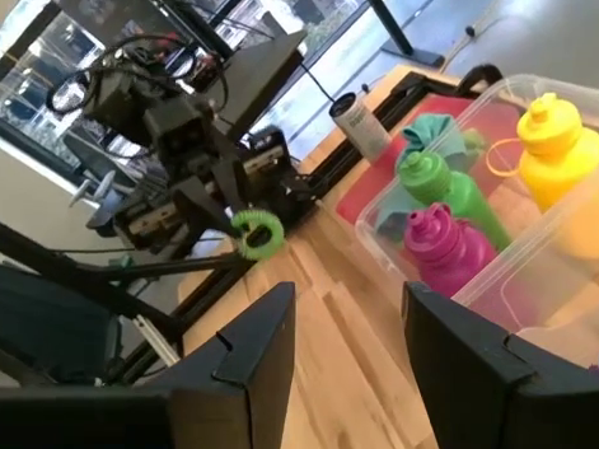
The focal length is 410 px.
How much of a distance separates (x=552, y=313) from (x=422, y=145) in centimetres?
26.1

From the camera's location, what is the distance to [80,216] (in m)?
3.592

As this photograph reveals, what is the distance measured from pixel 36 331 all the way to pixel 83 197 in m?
1.118

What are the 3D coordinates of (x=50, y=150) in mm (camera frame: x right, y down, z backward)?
(-2076, -615, -3506)

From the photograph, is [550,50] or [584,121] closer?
[584,121]

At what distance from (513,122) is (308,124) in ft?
9.040

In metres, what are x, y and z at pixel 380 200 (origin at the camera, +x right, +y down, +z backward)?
(0.096, -0.028, -0.481)

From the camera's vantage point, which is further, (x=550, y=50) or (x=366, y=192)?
(x=550, y=50)

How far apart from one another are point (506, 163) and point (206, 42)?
1.219 metres

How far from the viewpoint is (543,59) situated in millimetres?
1950

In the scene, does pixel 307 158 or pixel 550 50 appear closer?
pixel 307 158

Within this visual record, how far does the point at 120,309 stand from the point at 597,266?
0.791 metres

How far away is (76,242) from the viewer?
3543 mm

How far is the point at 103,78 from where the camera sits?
422 mm

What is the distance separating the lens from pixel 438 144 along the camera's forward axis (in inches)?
18.39

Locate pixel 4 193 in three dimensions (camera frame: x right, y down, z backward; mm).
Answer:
(-2270, -235, -3245)

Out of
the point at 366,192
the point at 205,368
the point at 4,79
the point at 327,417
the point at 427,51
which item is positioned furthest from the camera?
the point at 4,79

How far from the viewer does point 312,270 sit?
737mm

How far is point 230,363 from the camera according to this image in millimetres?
64

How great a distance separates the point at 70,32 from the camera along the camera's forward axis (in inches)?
129.90

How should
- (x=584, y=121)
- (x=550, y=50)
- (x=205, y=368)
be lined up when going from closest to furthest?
(x=205, y=368), (x=584, y=121), (x=550, y=50)

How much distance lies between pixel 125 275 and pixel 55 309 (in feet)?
9.096

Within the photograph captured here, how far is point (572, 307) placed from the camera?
411 mm
